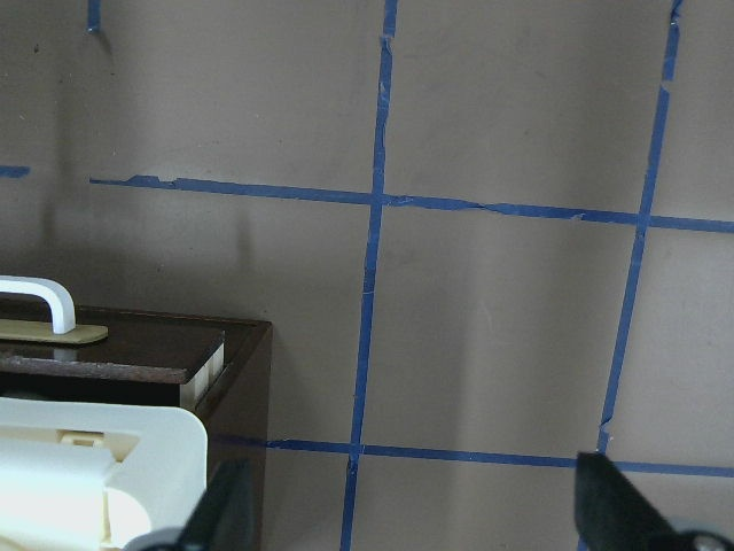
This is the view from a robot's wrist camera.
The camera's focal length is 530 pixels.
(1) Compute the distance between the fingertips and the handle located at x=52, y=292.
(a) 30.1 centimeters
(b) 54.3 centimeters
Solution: a
